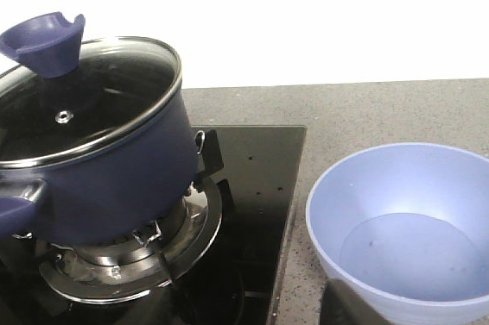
Q: If the two vertical halves of the frame changed places, would the burner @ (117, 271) be found to the right of the centre line?
A: yes
Q: Turn this picture upside down. Is the burner then on the left or right of the lid knob?
A: left
